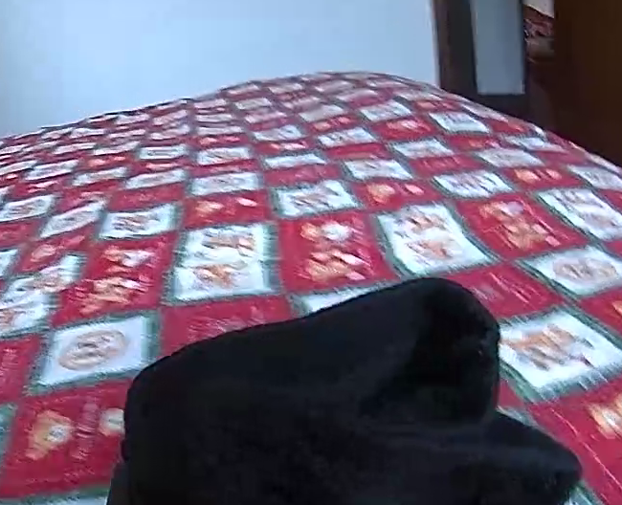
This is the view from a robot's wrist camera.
What distance is the surface at 193,66 from the camera at? Round it. Reply in plain English.
=> Measured from the camera, the surface at 193,66 is 2.3 metres away.
Locate the bedspread with one point.
=> 346,241
